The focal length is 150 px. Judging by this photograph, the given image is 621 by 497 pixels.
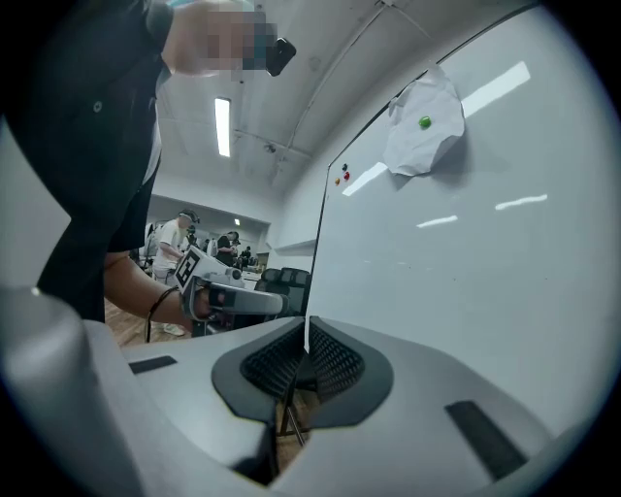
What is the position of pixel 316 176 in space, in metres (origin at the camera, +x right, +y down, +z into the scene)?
(0.084, -1.030, 1.982)

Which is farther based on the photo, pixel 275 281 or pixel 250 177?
pixel 250 177

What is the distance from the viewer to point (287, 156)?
2.485 m

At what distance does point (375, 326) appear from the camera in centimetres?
28.1

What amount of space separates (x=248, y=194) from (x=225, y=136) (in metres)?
1.848

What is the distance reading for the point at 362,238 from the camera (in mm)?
387

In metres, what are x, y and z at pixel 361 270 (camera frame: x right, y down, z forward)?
(0.130, 0.058, 0.366)

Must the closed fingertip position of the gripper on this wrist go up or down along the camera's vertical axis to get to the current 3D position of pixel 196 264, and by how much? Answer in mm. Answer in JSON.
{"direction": "up", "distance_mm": 29}

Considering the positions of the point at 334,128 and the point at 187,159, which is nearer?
the point at 334,128

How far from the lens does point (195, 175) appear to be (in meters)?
2.958

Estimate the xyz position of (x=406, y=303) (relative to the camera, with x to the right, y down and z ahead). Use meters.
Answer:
(0.173, 0.101, 0.231)

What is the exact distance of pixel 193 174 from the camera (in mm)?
2935

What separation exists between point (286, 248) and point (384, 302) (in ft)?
8.676

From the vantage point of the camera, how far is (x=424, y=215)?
0.228 metres

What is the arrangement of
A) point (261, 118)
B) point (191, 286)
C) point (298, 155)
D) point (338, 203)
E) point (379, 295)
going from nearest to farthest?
point (191, 286)
point (379, 295)
point (338, 203)
point (261, 118)
point (298, 155)

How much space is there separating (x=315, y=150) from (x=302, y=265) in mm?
1953

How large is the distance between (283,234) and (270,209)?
1.160 metres

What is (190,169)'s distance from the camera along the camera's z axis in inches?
113.73

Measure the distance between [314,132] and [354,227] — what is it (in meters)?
2.209

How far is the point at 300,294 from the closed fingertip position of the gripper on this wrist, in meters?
1.416

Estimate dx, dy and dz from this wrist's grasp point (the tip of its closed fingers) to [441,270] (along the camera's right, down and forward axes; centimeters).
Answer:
(21.3, -1.8, 7.8)

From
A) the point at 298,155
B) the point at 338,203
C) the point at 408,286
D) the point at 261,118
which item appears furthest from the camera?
the point at 298,155

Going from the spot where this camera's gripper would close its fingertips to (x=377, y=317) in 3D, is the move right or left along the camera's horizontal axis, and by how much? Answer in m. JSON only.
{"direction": "right", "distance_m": 0.150}

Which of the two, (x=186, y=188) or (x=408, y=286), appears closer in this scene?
(x=408, y=286)

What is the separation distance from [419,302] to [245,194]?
13.318 ft

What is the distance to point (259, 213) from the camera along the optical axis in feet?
11.927

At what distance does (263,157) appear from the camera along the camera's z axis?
8.927 ft
